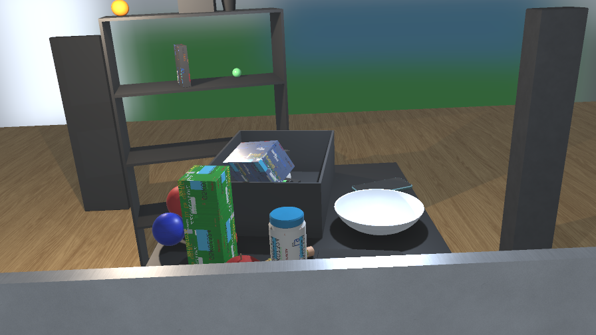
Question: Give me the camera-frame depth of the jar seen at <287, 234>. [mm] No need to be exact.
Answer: Depth: 806 millimeters.

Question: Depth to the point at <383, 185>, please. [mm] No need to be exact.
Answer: Roughly 1223 millimeters.

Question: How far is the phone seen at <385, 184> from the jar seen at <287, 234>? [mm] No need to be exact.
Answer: It comes to 491 millimeters.

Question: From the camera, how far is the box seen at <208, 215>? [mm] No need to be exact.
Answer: 791 millimeters or so.

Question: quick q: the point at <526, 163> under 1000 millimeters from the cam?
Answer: no

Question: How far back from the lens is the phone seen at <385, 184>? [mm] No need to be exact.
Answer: Around 1230 millimeters.

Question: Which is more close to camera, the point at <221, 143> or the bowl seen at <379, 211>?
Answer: Going with the bowl seen at <379, 211>.

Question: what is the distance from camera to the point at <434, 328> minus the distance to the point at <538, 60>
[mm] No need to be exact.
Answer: Something like -1499 millimeters.

